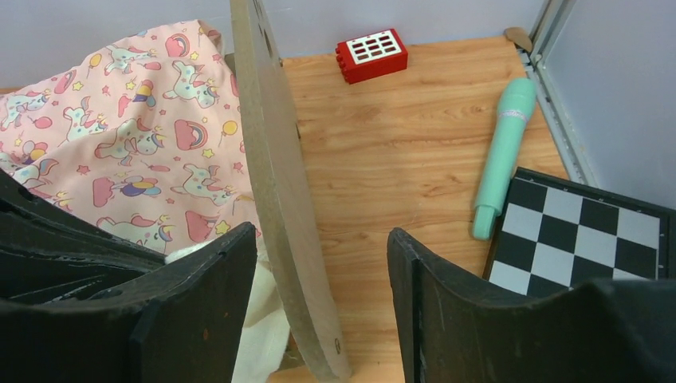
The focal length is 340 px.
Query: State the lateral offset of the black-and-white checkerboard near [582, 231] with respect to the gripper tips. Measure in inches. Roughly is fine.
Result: About 10 inches right, I think.
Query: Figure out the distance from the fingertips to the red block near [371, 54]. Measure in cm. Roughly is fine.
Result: Estimated at 44 centimetres.
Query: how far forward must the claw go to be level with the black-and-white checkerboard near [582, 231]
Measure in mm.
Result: Approximately 112 millimetres.
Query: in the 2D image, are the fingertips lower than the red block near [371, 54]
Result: Yes.
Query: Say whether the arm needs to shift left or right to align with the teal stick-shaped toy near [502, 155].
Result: The answer is right.
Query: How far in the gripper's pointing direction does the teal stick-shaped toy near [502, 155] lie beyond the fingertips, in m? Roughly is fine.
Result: Estimated 0.22 metres.
